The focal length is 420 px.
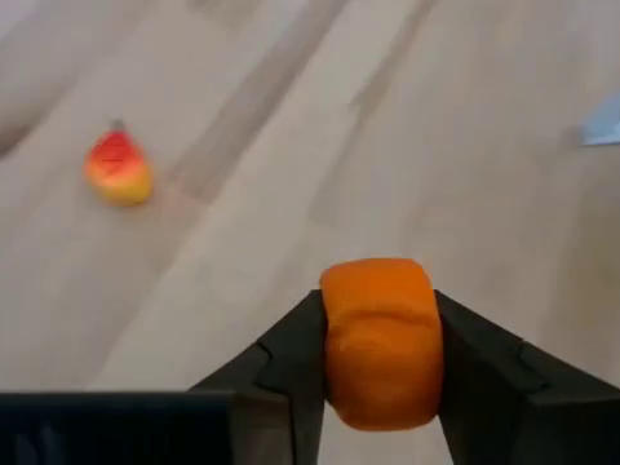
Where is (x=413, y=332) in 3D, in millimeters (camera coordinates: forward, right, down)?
(84, 21, 20)

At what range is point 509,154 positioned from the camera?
0.253 m

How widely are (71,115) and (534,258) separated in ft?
0.862

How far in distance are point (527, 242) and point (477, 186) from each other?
0.043 metres

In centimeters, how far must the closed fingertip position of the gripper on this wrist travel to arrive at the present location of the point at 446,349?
2.9

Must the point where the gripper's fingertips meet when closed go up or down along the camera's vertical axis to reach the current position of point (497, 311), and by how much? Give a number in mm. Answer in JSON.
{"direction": "down", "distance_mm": 23}

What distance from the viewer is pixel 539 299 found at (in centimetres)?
22.4

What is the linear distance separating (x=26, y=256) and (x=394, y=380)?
7.38 inches

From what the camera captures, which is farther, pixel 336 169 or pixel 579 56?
pixel 579 56

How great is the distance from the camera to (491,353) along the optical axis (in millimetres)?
68

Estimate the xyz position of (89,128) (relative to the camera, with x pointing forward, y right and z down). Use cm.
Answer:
(22.2, -11.4, -5.4)

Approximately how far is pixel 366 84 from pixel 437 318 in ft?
0.660

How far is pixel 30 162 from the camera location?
21.2 cm

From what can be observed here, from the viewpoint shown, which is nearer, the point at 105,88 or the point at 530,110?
the point at 105,88

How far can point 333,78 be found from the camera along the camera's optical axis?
25.4 centimetres

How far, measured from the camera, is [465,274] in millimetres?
223

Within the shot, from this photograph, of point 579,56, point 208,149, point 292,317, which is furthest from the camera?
point 579,56

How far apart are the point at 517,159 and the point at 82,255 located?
24.7cm

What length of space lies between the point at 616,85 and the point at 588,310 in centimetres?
17.2

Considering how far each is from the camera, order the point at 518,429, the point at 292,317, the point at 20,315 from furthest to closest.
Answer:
1. the point at 20,315
2. the point at 292,317
3. the point at 518,429

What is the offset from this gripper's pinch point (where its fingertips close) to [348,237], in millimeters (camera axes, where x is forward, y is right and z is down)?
(113, 4, -17)

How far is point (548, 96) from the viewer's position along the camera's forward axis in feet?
0.898

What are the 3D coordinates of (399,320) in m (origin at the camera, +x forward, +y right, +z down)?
(0.085, 0.019, 0.018)

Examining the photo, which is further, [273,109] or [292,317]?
[273,109]

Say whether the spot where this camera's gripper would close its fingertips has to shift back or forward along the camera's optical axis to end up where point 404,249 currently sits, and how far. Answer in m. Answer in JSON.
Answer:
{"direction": "forward", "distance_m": 0.114}

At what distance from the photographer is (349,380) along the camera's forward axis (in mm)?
84

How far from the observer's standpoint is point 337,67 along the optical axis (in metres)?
0.257
